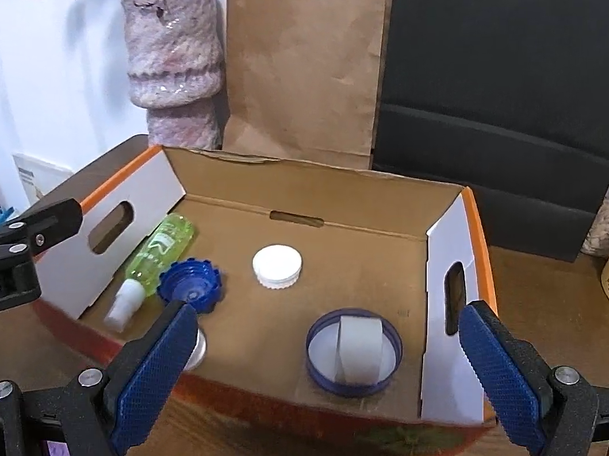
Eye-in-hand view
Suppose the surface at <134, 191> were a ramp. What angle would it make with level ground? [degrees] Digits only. 73
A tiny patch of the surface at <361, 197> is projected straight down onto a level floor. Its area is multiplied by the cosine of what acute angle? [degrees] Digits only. 89
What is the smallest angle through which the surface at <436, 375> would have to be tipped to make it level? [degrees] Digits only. 69
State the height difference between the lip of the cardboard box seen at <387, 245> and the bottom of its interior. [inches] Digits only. 2.6
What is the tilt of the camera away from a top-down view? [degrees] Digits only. 53
